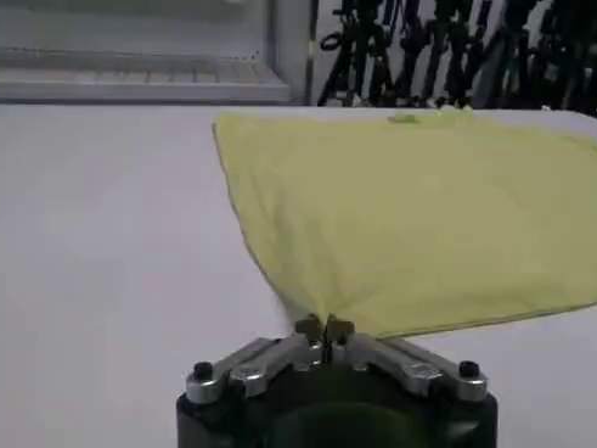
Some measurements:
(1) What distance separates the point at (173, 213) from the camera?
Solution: About 32.6 cm.
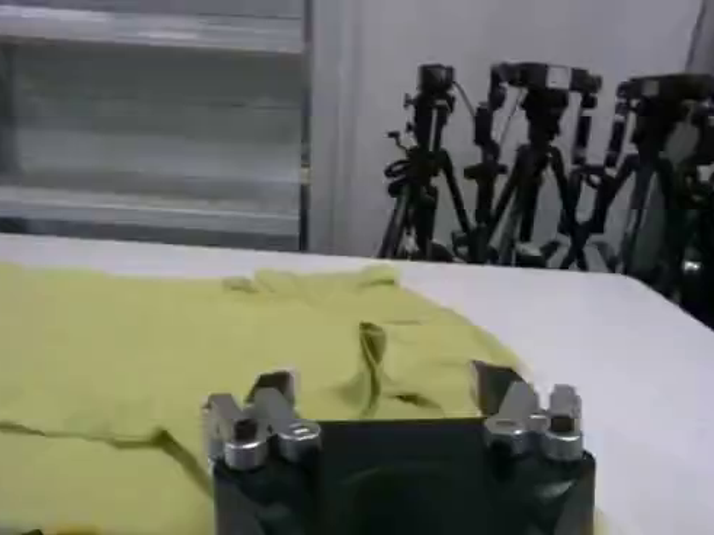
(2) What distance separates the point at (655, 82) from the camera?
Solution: About 105.5 cm.
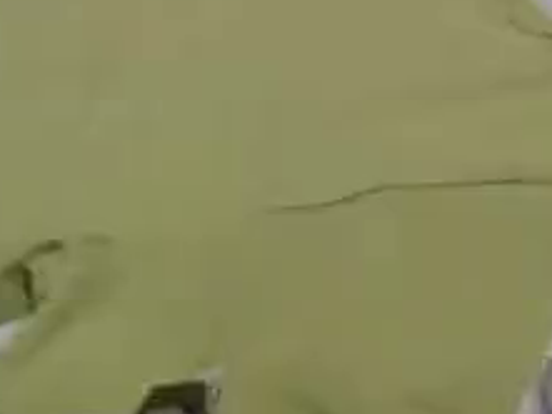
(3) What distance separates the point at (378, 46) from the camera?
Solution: About 40.2 cm.
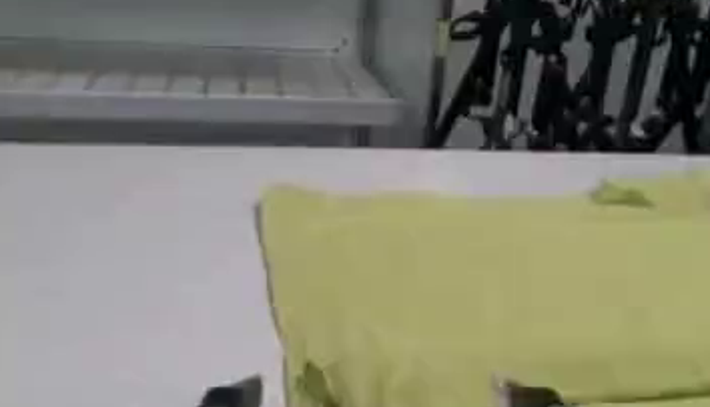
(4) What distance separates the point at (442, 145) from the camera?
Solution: About 142.5 cm.
